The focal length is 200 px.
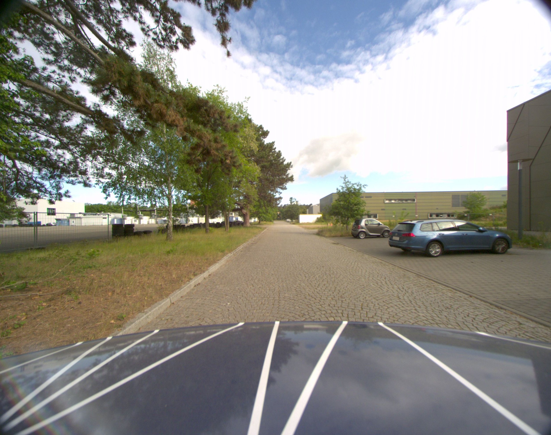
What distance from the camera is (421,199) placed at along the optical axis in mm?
69264

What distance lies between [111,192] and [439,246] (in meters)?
16.0

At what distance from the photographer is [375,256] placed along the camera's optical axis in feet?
30.0

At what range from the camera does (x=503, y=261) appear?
7.25 m

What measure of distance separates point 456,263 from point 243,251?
914cm

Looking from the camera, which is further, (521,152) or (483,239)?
(521,152)

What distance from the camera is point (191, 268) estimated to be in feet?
20.1

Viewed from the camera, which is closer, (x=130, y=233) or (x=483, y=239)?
(x=483, y=239)

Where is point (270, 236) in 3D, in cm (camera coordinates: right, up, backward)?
(-42, -184, -1921)

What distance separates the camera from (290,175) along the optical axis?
2720cm

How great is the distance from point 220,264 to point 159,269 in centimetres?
199

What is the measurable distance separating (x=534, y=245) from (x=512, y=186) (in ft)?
36.4

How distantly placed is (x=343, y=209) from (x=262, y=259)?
41.9ft

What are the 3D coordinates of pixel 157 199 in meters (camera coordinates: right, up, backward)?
(-7.16, 1.07, -12.28)

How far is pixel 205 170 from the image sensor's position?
22.9ft

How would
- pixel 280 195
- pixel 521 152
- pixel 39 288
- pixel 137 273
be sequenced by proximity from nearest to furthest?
1. pixel 39 288
2. pixel 137 273
3. pixel 521 152
4. pixel 280 195

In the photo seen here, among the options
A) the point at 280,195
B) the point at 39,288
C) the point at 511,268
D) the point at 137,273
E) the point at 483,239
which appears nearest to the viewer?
the point at 39,288

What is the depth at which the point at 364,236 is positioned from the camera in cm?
1517

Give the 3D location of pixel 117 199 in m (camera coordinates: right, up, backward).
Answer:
(-8.60, 0.96, -11.10)

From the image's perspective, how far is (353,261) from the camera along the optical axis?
309 inches

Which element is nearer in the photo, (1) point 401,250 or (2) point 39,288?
(2) point 39,288

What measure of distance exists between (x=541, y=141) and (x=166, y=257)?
2507 centimetres

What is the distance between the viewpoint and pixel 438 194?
69.2m
